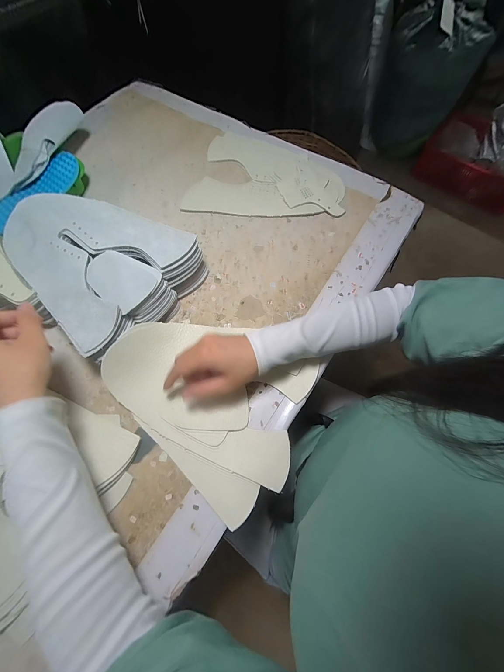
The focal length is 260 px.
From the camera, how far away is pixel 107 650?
0.20 meters

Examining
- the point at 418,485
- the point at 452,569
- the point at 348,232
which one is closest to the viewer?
the point at 452,569

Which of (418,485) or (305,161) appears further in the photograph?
(305,161)

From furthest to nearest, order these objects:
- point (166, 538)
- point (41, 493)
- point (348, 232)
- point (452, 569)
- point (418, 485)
point (348, 232)
point (166, 538)
point (41, 493)
point (418, 485)
point (452, 569)

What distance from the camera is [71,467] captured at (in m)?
0.23

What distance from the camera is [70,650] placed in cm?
18.7

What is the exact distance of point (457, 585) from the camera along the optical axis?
0.13 metres

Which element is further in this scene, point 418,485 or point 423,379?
point 423,379

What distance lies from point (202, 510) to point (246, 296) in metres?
0.29

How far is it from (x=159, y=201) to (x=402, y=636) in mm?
591

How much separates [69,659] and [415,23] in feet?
7.10

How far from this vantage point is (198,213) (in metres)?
0.46

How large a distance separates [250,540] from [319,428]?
0.24m

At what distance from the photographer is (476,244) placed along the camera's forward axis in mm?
1498

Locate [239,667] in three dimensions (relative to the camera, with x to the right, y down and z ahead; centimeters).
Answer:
(-0.9, 23.6, 18.3)

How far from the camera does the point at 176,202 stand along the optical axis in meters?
0.48

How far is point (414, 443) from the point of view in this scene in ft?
0.64

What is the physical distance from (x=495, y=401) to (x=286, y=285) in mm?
288

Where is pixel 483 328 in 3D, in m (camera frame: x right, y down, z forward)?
(0.214, -0.007, 0.239)

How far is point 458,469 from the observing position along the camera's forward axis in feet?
0.55

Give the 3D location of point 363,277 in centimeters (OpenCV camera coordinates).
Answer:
(17.8, -9.4, 41.2)

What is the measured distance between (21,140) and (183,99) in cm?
33.3

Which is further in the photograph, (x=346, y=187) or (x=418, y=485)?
(x=346, y=187)
